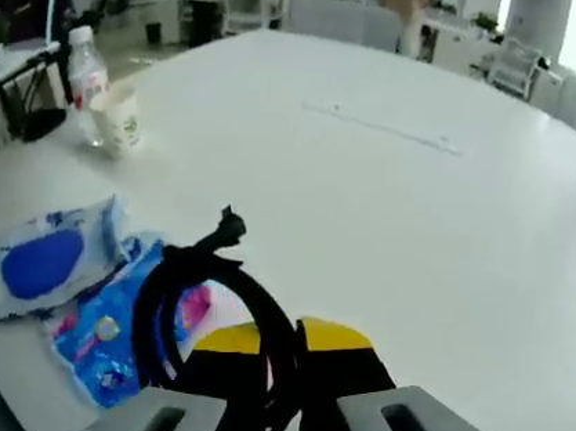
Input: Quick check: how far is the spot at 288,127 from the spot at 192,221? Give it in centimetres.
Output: That's roughly 21.4 cm.
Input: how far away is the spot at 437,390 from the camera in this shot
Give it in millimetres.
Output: Looks like 171 mm.
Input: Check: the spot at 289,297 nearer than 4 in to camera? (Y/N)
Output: N
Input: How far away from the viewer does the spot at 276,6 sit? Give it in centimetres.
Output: It's 249.4 cm away.
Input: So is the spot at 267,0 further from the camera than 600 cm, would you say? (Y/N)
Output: N
